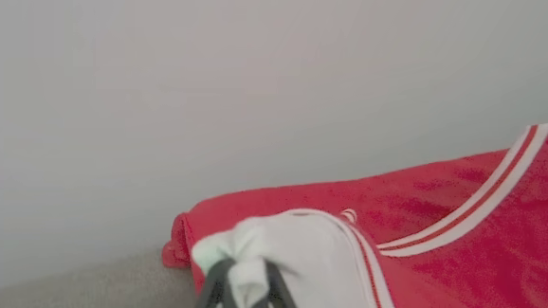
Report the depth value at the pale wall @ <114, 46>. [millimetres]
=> The estimated depth of the pale wall @ <114, 46> from the camera is 343 millimetres.
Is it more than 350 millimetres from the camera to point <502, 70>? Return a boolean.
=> True
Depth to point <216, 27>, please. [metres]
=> From the lens, point <216, 27> is about 0.359 metres away.
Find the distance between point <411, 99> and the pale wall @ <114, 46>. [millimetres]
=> Between point <411, 99> and the pale wall @ <114, 46>, the distance is 281 millimetres.
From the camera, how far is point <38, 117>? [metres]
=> The distance between the lens and point <38, 117> is 0.356 metres.
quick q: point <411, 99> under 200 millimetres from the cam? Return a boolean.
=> False
